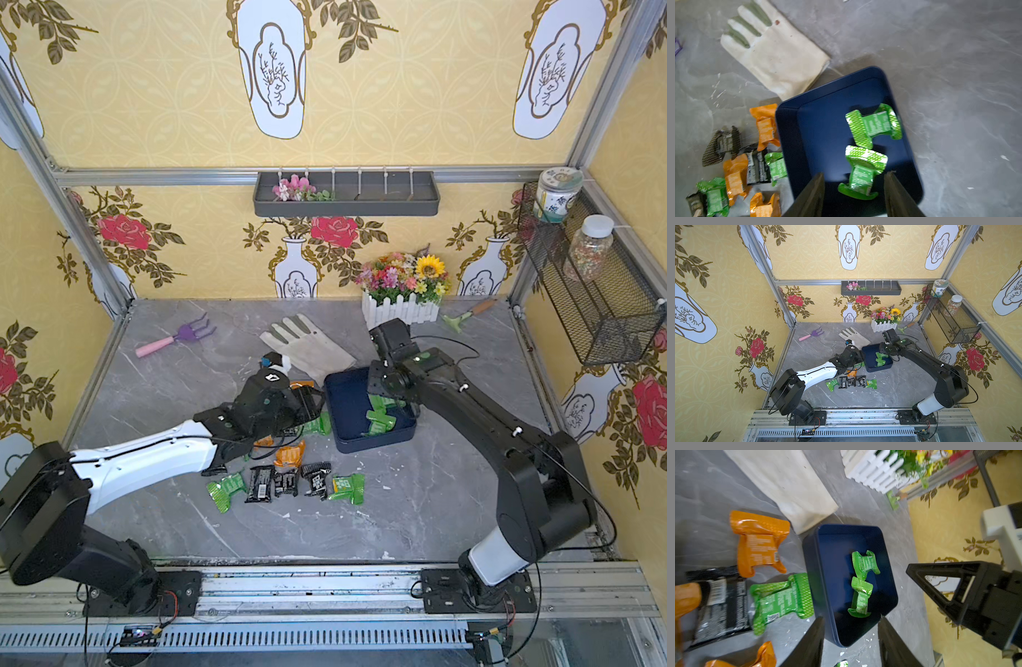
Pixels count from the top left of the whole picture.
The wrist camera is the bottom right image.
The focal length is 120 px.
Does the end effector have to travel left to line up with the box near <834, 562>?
yes
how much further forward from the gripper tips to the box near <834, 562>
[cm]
16.3 cm or so.
